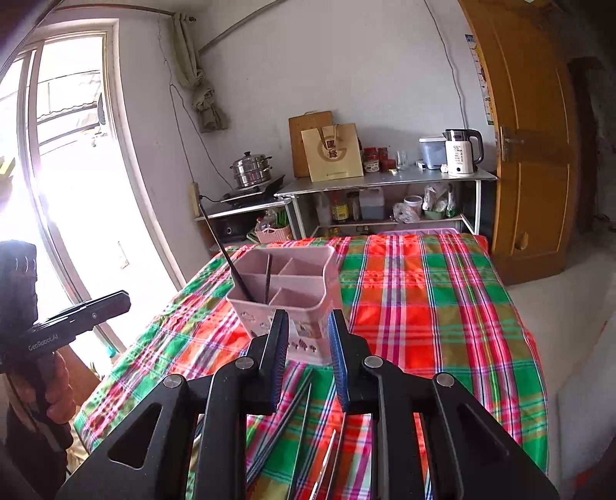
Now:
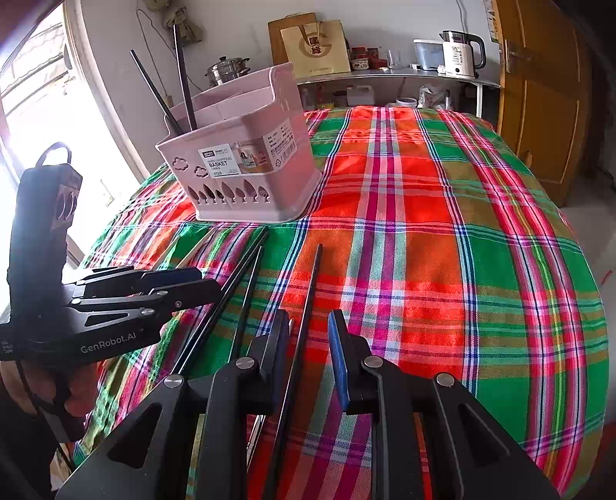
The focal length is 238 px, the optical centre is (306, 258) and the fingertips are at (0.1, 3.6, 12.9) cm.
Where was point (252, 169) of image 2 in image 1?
[308, 336]
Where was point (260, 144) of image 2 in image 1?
[316, 325]
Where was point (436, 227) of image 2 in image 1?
[423, 371]
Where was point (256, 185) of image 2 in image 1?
[308, 344]
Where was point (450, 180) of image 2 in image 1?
[440, 327]
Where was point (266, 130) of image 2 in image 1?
[320, 316]
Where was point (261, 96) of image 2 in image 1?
[314, 283]
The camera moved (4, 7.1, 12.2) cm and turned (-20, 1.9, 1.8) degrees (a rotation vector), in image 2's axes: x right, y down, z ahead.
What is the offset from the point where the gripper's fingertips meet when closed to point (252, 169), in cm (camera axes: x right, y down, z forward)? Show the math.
Match in image 1: (308, 336)
Lens distortion: too large to triangulate
Depth by eye ≈ 19.1 cm
Right of the camera ≈ -4.6 cm
Down from the camera ≈ -7.7 cm
Offset = (right, down, depth) - fingertips = (-4.6, -7.7, 19.1) - (0.1, 3.6, 12.9) = (-4.7, -11.3, 6.2) cm
If I closed now, would that point be between the fingertips? no
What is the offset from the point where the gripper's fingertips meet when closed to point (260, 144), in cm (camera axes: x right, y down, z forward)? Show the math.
Match in image 1: (316, 325)
Lens distortion: too large to triangulate
Depth by eye ≈ 17.0 cm
Right of the camera ≈ -3.6 cm
Down from the camera ≈ -9.0 cm
Offset = (right, down, depth) - fingertips = (-3.6, -9.0, 17.0) - (0.1, 3.6, 12.9) = (-3.7, -12.6, 4.1) cm
If I closed now, would that point be between the fingertips? no
